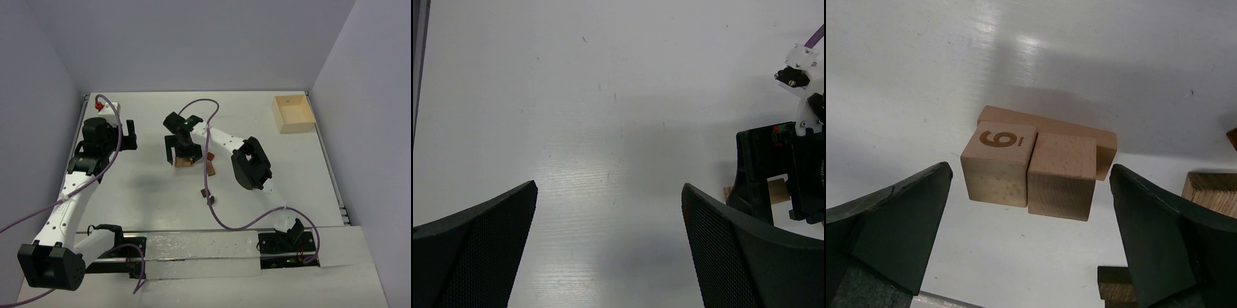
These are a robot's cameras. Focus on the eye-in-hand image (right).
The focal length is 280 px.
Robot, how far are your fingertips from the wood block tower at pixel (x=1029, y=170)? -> approximately 2.8 centimetres
